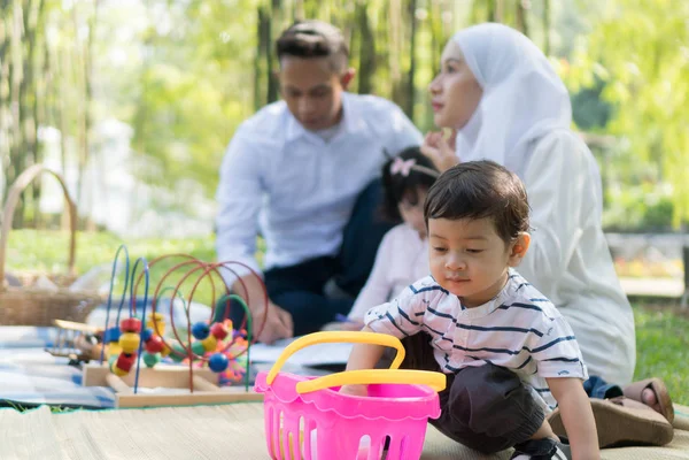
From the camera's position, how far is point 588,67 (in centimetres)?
720

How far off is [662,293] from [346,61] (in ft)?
13.2

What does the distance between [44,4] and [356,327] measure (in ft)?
13.6

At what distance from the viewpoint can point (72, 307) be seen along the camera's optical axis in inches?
129

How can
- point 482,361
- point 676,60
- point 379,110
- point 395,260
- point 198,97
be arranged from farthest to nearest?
point 198,97 → point 676,60 → point 379,110 → point 395,260 → point 482,361

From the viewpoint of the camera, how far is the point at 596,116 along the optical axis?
2317 cm

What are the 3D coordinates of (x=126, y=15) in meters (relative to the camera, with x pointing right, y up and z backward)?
(-3.11, 3.06, -12.53)

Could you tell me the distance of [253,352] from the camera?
301cm

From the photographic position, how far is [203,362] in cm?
268

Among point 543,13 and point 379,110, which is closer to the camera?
point 379,110

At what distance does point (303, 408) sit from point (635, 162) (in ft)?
55.6

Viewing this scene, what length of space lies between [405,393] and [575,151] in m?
1.00

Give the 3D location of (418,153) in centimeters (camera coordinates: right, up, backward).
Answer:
(26, 27, -312)

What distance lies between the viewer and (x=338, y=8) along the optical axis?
5277 mm

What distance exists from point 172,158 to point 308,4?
9.11 m

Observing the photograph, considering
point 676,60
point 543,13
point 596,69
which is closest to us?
point 543,13

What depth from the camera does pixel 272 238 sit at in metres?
3.75

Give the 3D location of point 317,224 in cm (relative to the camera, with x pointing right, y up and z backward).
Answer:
(-11, 2, -369)

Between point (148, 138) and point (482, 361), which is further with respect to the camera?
point (148, 138)

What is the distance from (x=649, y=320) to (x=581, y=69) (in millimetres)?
3323

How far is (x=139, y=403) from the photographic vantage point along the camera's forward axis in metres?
2.31

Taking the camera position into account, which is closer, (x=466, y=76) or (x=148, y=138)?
(x=466, y=76)

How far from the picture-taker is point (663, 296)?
5785 mm
